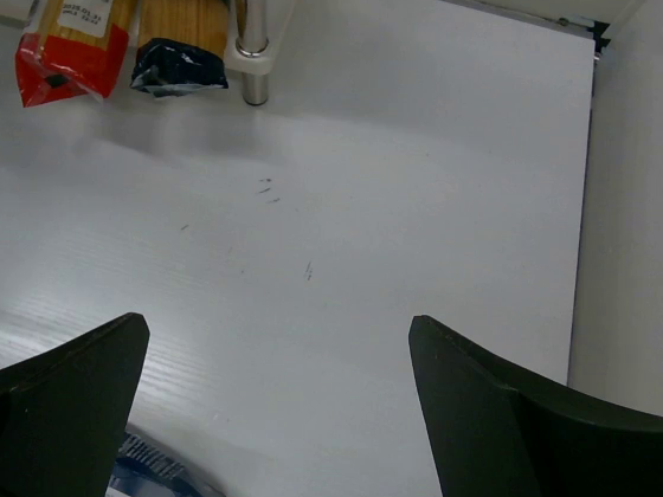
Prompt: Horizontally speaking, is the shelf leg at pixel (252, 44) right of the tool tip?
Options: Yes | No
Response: No

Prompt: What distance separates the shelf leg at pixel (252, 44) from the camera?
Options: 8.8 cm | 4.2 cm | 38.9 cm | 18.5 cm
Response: 38.9 cm

